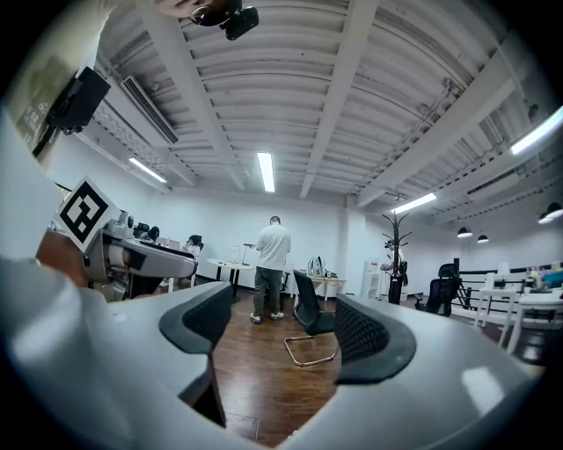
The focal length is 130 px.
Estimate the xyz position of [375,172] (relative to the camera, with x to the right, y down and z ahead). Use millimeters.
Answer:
(1885, -996, 2301)

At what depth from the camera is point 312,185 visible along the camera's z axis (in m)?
3.287

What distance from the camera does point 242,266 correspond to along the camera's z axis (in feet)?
7.619

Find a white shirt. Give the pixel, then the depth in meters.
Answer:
[271, 250], 1.867 meters

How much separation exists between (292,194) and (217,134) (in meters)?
2.214

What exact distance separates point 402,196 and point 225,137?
142.53 inches

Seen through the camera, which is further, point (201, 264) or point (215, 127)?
point (201, 264)

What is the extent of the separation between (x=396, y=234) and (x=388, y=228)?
113.00 inches

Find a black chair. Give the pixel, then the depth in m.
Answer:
(310, 321), 1.068 m

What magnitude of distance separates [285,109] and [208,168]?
8.286 ft

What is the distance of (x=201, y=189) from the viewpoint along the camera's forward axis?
11.351ft

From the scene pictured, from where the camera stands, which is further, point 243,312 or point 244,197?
point 244,197

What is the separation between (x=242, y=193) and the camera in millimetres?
3421

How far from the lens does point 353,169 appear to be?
2370mm

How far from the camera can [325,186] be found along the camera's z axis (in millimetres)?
3229

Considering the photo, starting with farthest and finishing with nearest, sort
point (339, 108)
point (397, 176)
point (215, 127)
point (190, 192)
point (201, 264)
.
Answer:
point (190, 192) > point (201, 264) > point (397, 176) > point (215, 127) > point (339, 108)

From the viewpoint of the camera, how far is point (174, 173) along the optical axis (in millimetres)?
3276

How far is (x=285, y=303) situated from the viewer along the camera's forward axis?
2.539m

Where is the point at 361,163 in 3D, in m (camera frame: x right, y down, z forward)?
(1.476, -1.090, 2.144)
